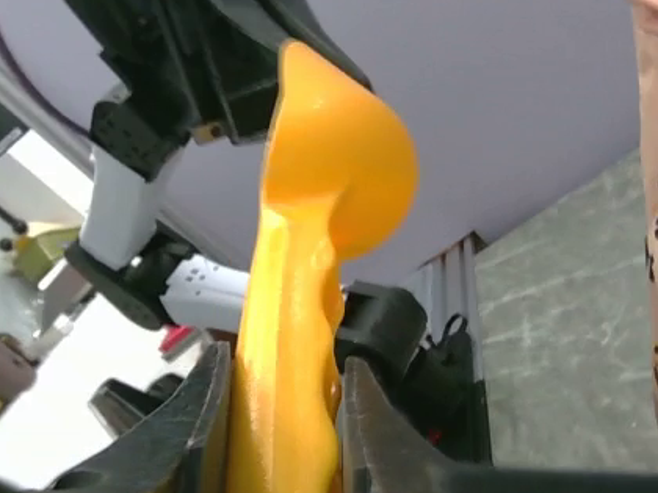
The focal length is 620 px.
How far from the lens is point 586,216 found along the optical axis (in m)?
0.661

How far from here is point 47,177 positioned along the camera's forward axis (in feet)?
10.584

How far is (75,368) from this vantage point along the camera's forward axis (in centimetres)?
222.6

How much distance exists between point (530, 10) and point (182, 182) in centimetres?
48.2

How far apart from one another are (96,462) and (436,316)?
26.67 inches

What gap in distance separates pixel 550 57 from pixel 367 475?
0.708m

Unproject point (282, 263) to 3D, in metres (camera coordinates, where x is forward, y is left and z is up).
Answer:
(0.152, 0.011, -0.004)

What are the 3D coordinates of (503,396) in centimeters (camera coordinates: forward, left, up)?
(55.1, -15.8, -13.6)

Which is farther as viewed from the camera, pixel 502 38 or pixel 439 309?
pixel 439 309

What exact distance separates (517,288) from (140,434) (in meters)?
0.613

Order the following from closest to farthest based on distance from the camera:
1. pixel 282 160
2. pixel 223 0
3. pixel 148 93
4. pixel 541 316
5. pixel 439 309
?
pixel 282 160
pixel 223 0
pixel 148 93
pixel 541 316
pixel 439 309

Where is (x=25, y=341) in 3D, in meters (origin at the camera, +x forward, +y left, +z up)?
(2.737, 1.377, -0.434)

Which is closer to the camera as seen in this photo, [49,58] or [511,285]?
[511,285]

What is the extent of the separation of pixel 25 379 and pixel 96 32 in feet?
7.814

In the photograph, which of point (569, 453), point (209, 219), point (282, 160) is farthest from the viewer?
point (209, 219)

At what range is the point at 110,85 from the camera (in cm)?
77.9

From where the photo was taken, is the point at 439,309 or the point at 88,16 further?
the point at 439,309

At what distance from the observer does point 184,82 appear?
31.9 cm

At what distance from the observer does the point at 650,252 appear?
0.267 m

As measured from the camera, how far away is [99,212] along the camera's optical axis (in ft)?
1.798

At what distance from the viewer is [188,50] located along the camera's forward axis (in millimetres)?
308

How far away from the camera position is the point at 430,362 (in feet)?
1.839

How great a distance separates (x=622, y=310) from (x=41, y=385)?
94.60 inches
